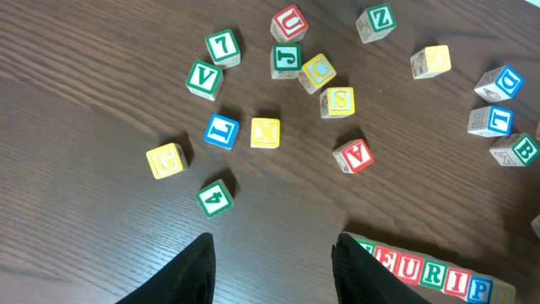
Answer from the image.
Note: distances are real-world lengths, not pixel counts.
Straight-line distance, the spot at (380,252) to the spot at (359,247): 25.5 centimetres.
A straight line from the spot at (246,174) to the spot at (189,225) would be 8.6 centimetres long.
The straight-line distance between the spot at (492,186) and the spot at (11,162) is 57.1 centimetres.
Comparing the spot at (492,186) with the spot at (380,252), the nearer to the camera is the spot at (380,252).
When the spot at (189,225) and the spot at (359,247) are compared by distance to the camera, the closer is the spot at (359,247).
Along the camera's viewing axis, the spot at (11,162) is 29.2 centimetres out.
The z-distance from the camera to the spot at (332,154) is 33.1 centimetres.
